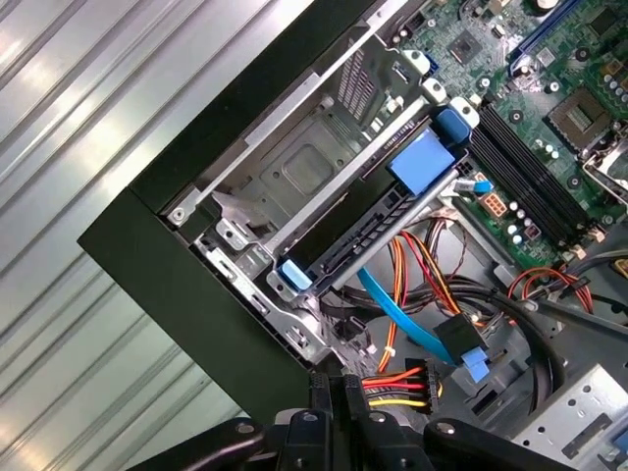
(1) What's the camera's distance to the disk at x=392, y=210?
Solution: ~7.8 inches
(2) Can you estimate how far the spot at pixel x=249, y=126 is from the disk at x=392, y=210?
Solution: ~3.2 inches
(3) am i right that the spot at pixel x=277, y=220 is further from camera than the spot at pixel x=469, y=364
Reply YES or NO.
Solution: YES
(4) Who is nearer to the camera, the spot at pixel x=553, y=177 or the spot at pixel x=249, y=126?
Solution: the spot at pixel x=249, y=126
